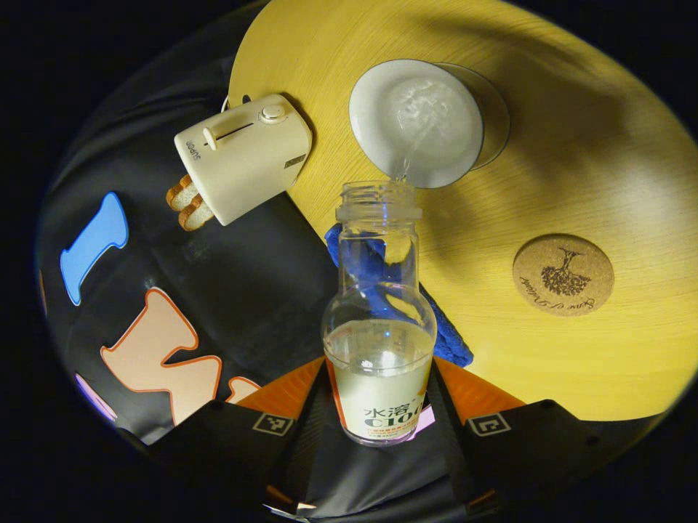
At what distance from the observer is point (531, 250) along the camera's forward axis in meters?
0.152

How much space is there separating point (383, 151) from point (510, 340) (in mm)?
309

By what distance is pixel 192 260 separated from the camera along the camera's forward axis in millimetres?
392

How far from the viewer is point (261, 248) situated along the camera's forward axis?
1.470 ft

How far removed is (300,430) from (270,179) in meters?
0.318

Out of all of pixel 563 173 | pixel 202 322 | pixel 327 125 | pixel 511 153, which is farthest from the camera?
pixel 202 322

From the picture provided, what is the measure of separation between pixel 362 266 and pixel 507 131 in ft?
0.447

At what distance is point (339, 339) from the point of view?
0.345 ft

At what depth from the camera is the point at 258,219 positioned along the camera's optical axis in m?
0.457

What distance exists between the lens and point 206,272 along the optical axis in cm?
39.3

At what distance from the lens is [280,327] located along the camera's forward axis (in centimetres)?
42.4

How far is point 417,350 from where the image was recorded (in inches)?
3.88

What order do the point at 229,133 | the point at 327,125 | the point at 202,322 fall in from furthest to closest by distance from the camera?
1. the point at 202,322
2. the point at 327,125
3. the point at 229,133

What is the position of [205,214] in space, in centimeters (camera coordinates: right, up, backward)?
(-21.1, 7.6, -28.6)

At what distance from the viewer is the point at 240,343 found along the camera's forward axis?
382 millimetres

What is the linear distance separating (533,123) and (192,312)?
0.534 metres

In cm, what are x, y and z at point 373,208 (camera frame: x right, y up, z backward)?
(1.0, 2.5, -9.4)

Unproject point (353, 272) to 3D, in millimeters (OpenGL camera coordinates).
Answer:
(2, -6, -104)

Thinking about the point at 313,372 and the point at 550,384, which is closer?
the point at 313,372

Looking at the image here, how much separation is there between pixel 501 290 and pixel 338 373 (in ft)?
0.669

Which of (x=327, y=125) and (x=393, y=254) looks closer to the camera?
(x=393, y=254)

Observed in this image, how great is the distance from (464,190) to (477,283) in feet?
0.414
